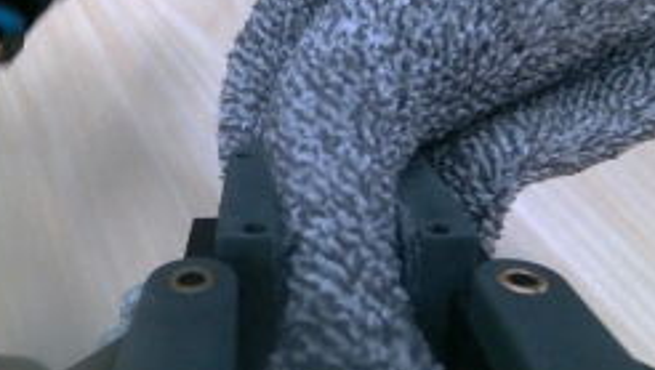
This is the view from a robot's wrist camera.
Q1. how much further back is pixel 54,275 compared to the grey fuzzy sock seen at 467,35
(in cm)
A1. Looks like 13.7 cm.

Q2. Which is farther from the spot the photo was taken from, pixel 427,224 or pixel 102,208?
A2. Pixel 102,208 is further away.

Q3. Distance of pixel 97,267 from the lens? (in cm)
A3. Somewhere near 22.3 cm.

Q4. Estimate how far from the lens pixel 493,43 is. (in cm)
A4. Roughly 8.6 cm from the viewpoint.

Q5. Kindly provide the distance between the grey fuzzy sock seen at 467,35 and pixel 603,35. (in cm)
A5. It comes to 2.0 cm.

Q6. How far from pixel 427,224 is pixel 493,43? (in cm)
A6. About 2.9 cm.

